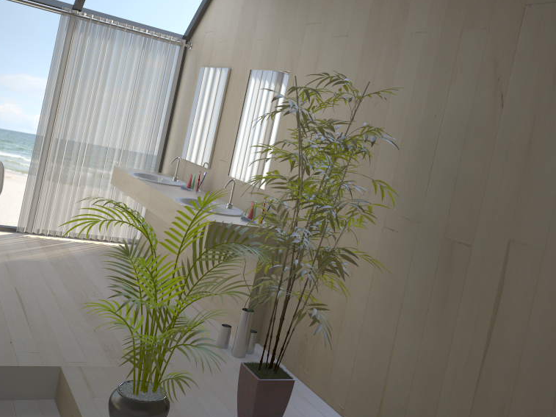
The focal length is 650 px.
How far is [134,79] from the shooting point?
6152 millimetres

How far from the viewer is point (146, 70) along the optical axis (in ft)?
20.4

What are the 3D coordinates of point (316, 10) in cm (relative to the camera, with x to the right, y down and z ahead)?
(26, -135, 433)

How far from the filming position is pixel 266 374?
3.18m

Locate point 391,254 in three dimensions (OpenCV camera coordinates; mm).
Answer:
(582, 236, 3376)

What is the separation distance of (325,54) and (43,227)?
3368 mm

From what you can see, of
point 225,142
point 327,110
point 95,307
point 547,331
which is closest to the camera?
point 547,331

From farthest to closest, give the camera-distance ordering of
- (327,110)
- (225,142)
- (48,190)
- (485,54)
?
(48,190) > (225,142) > (327,110) > (485,54)

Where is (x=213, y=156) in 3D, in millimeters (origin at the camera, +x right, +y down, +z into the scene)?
(-549, -444, 5510)

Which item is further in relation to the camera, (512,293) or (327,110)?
(327,110)

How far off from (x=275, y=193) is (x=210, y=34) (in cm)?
217

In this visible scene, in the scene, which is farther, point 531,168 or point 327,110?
point 327,110

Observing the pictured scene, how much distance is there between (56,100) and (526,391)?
475cm

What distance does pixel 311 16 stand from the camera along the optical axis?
14.4 feet

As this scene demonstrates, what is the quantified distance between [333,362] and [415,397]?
67cm

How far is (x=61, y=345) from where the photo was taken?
371 centimetres

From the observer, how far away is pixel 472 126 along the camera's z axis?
9.77 feet

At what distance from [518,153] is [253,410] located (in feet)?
5.48

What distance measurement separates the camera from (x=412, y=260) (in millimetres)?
3234

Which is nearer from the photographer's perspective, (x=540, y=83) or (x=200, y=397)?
(x=540, y=83)

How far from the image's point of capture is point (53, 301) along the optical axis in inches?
174

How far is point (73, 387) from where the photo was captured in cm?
324

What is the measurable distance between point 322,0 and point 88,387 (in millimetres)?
2762
